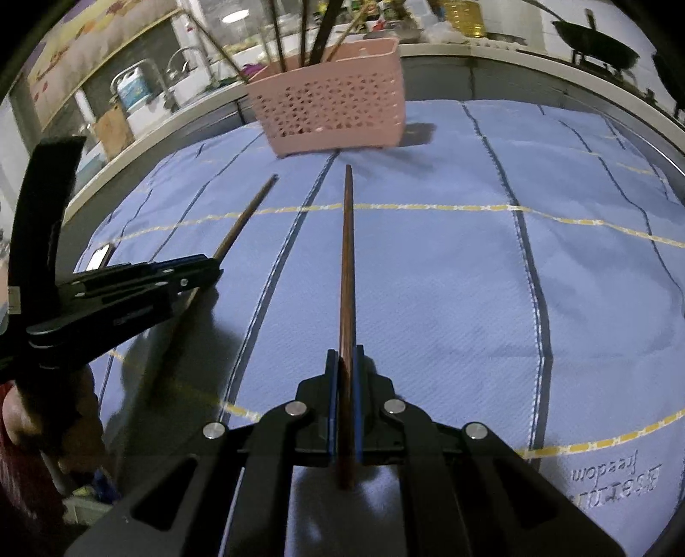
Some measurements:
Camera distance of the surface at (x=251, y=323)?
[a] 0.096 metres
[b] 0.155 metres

[b] 0.155 metres

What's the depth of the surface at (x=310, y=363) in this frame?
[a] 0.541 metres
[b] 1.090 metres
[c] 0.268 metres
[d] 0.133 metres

[d] 0.133 metres

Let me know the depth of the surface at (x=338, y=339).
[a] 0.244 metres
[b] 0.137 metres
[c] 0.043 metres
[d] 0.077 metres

[b] 0.137 metres

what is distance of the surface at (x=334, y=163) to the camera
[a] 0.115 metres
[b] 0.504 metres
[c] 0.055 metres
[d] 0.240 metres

[d] 0.240 metres

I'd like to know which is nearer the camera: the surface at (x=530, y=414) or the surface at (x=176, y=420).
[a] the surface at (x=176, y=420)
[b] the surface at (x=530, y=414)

[b] the surface at (x=530, y=414)

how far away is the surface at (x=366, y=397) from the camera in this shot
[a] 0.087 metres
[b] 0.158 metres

[a] 0.087 metres

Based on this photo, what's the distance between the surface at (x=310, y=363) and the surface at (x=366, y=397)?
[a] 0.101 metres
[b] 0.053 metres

[b] 0.053 metres

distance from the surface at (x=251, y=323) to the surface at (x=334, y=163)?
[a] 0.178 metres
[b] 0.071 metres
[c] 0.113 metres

[a] 0.178 metres

